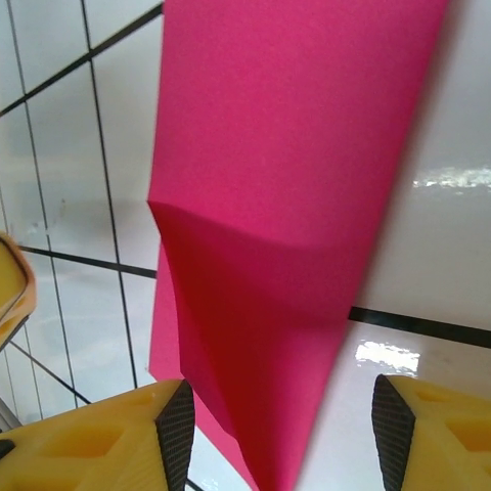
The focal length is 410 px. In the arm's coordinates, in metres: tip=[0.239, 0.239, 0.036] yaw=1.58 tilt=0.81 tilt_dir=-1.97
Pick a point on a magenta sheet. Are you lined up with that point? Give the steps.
Magenta sheet: pixel (287, 96)
Spot straight below the gripper: (349, 361)
Offset right in the picture: about -0.018 m
Offset up in the picture: about 0.072 m
Picture right, in the arm's axes = (cos(yaw), sin(yaw)) = (cos(1.58), sin(1.58)) = (-0.009, 1.000)
Picture up, in the arm's axes = (-sin(yaw), cos(yaw)) = (-1.000, -0.009)
Move = offset right * picture right + offset up * picture up = -0.018 * (-0.009, 1.000) + 0.072 * (-1.000, -0.009) = (-0.072, -0.019) m
Target = tip + move = (0.239, 0.239) + (-0.072, -0.019) = (0.167, 0.220) m
Length of the move = sqrt((-0.072)^2 + (-0.019)^2) = 0.074 m
Lined up (within 0.02 m)? 0.074 >= 0.02, so no
